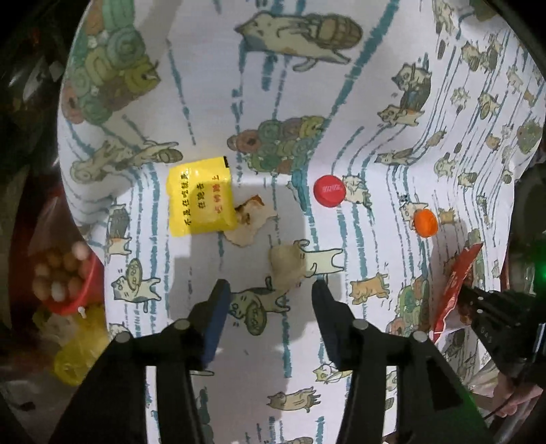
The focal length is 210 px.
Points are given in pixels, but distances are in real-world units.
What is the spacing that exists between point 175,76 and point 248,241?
12.7 centimetres

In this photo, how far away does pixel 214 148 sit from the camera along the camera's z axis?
138 mm

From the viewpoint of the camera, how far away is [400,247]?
17.7cm

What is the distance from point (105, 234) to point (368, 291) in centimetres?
24.9

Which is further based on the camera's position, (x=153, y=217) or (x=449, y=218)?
(x=449, y=218)

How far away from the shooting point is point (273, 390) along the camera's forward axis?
0.135 metres

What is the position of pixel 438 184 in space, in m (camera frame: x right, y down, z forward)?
(0.212, -0.058, 0.198)

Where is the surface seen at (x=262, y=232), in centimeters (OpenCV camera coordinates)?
(-0.7, 0.1, 16.8)

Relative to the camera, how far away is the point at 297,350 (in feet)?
0.480

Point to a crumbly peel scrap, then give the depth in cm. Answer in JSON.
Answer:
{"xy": [288, 266], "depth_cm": 16.3}

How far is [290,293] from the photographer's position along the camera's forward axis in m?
0.158

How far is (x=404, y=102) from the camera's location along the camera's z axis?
0.093m

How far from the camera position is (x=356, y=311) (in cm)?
15.9

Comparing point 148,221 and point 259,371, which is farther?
point 148,221

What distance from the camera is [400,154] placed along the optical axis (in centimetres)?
16.3

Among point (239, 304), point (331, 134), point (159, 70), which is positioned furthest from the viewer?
point (239, 304)

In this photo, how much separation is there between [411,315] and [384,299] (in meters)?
0.042

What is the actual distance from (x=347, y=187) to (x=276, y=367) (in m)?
0.170
